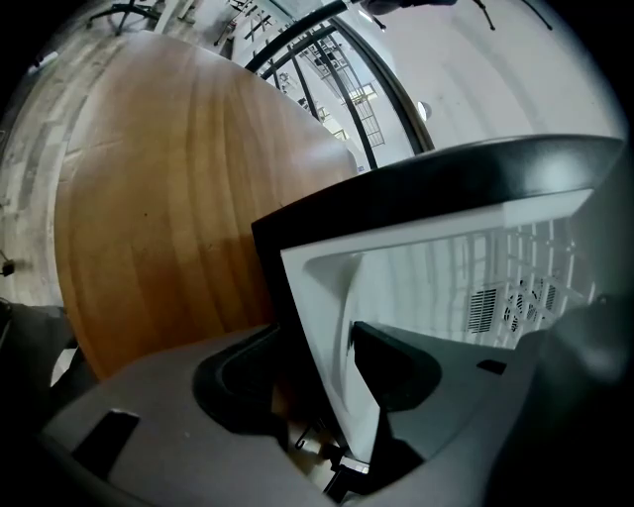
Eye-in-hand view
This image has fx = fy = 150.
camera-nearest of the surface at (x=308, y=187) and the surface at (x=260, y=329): The surface at (x=260, y=329).
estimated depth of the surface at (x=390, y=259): 22.4 cm.
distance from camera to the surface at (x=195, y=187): 7.6 cm.
